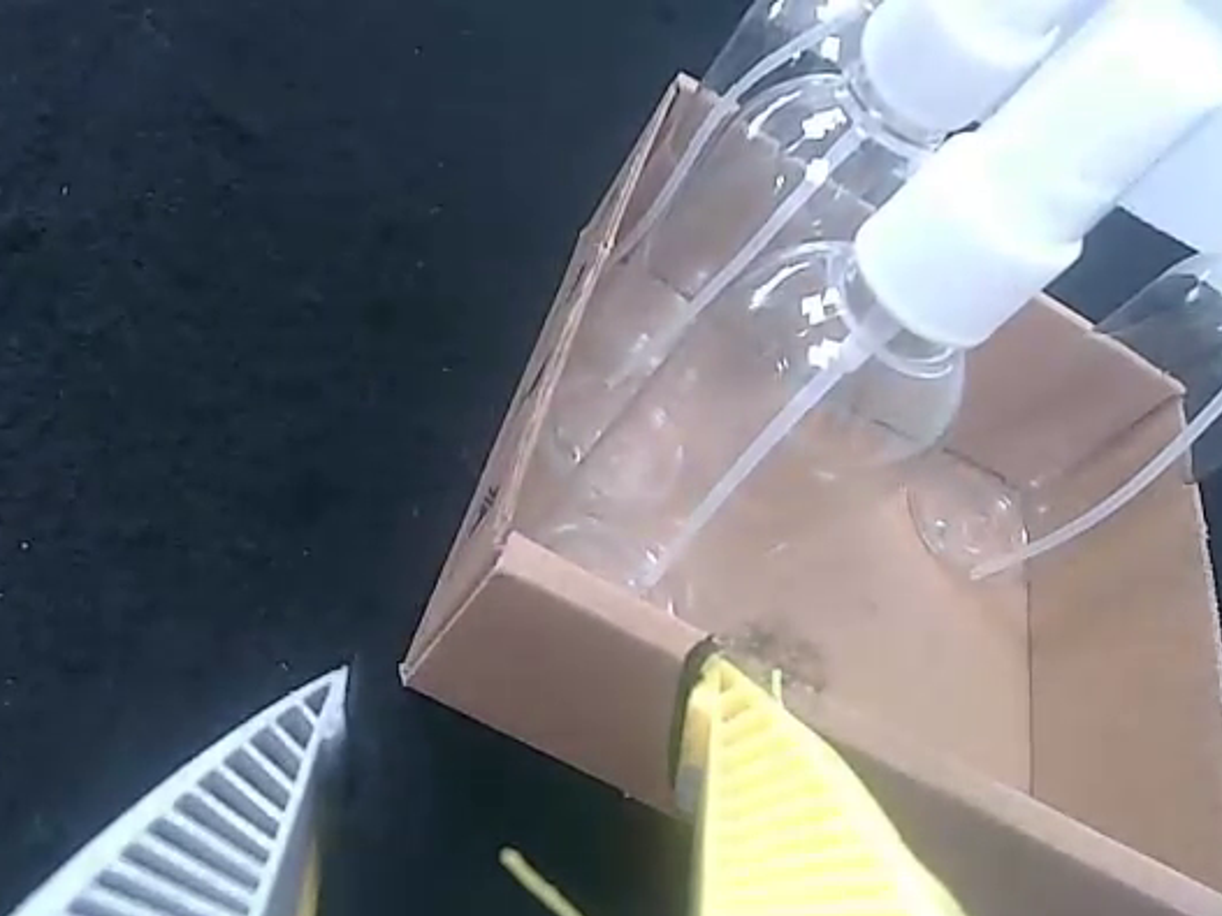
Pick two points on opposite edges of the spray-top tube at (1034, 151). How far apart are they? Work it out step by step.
Physical size ~ 1.8 cm
Edge pixels: (1000, 112), (1095, 220)
Size in pixels = sqrt((1095 - 1000)**2 + (220 - 112)**2) = 144 px
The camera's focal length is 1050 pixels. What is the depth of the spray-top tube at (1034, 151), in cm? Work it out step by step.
Distance from the camera = focal length * physical size / size in pixels = 1050 * 1.8 / 144 = 13.1 cm
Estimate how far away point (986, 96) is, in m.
0.157
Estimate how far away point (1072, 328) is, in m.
0.255
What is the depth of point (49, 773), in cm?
17.1
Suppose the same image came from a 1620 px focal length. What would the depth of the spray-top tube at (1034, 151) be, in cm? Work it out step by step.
Distance from the camera = focal length * physical size / size in pixels = 1620 * 1.8 / 144 = 20.2 cm
